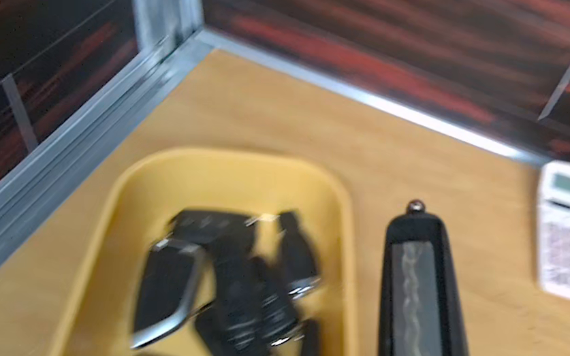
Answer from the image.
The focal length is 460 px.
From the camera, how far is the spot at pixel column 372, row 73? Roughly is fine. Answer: Roughly 57 centimetres.
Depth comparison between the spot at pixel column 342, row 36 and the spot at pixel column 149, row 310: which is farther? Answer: The spot at pixel column 342, row 36.
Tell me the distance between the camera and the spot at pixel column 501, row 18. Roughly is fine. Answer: Roughly 45 centimetres.
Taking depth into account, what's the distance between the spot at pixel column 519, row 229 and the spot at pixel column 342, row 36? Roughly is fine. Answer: Roughly 29 centimetres.
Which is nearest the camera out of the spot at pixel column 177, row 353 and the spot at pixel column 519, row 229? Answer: The spot at pixel column 177, row 353.
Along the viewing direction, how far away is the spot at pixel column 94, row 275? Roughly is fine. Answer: Roughly 35 centimetres.
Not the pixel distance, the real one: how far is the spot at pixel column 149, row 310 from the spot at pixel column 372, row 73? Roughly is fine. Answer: Roughly 36 centimetres.
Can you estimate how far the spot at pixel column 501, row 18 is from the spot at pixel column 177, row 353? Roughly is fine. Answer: Roughly 42 centimetres.
